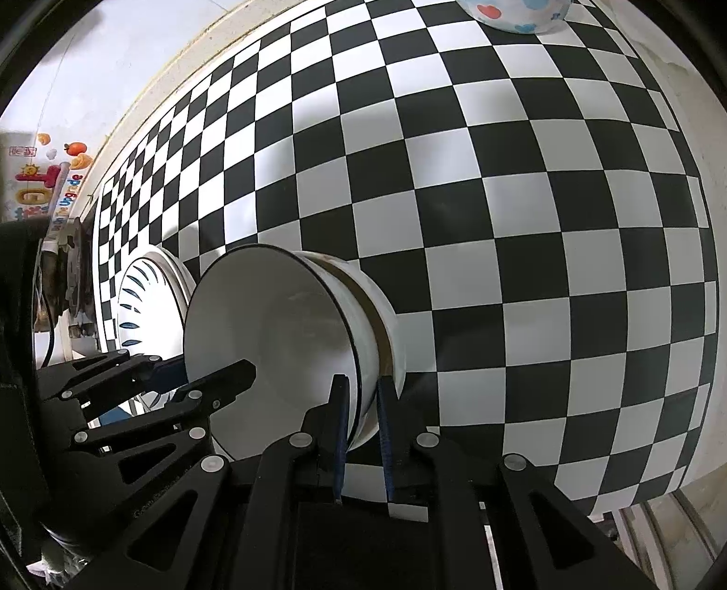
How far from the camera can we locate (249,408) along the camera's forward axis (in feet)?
0.515

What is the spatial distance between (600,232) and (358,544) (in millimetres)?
325

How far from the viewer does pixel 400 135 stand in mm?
176

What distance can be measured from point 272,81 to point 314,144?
0.111 metres

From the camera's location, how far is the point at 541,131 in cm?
13.8

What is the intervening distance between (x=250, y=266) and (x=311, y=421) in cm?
8.5

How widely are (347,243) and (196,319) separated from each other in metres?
0.110

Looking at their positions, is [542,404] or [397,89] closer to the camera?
[542,404]

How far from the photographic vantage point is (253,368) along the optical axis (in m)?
0.156

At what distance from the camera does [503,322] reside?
15.8 cm

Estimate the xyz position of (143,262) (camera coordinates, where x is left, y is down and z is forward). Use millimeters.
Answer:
(231, -37, 237)

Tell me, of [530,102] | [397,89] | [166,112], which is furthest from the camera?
[166,112]

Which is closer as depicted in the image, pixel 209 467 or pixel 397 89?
pixel 209 467

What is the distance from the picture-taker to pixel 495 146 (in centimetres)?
15.2

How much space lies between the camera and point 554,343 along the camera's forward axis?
0.145m

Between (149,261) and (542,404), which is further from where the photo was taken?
(149,261)

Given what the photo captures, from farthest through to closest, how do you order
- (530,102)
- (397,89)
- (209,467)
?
(397,89), (530,102), (209,467)

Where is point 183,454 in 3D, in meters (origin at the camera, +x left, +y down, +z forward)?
(0.062, 0.054, 0.073)

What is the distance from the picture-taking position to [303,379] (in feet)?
0.562

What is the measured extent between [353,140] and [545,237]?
0.481 feet

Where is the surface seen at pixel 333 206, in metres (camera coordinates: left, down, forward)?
(0.021, -0.063, 0.198)

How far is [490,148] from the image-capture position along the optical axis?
0.154 metres

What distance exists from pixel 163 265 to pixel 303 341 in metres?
0.164
